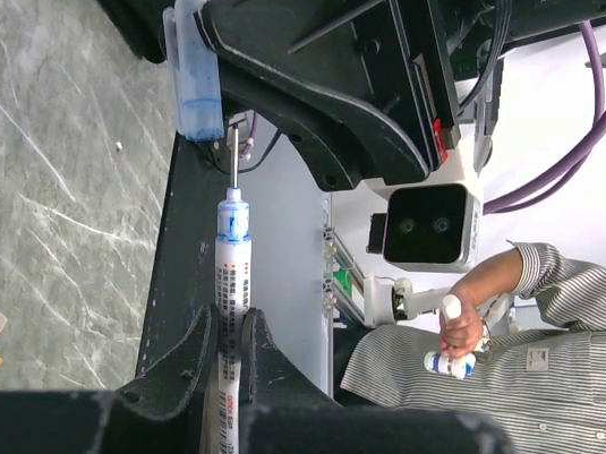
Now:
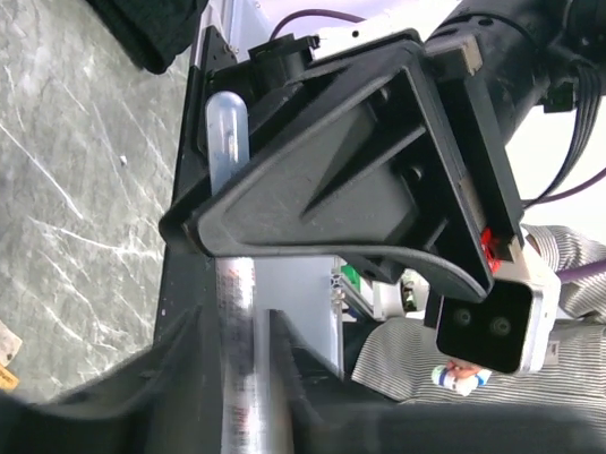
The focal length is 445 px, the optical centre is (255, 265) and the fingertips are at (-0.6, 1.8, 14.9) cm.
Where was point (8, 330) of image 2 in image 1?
out of view
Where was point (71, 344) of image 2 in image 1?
[59, 328]
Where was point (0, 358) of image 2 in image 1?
out of view
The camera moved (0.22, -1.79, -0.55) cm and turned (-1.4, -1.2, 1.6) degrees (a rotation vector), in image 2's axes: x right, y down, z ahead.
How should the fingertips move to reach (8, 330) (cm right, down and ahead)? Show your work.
Same point in image 1: out of view, so can't triangulate
Depth: about 27.9 cm
Right of the camera: about -15.7 cm
Down from the camera: about 4.1 cm
Offset = (right, down, depth) - fingertips = (-15.7, 4.1, 27.9) - (-0.6, 1.8, 14.9) = (-15.1, 2.3, 13.0) cm
Between the fingers? no
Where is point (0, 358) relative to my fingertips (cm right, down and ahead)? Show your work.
Same point in image 1: out of view, so can't triangulate
Depth: about 27.4 cm
Right of the camera: about -15.9 cm
Down from the camera: about 5.8 cm
Offset = (right, down, depth) - fingertips = (-15.9, 5.8, 27.4) - (-0.6, 1.8, 14.9) = (-15.3, 4.0, 12.5) cm
Between the fingers? no
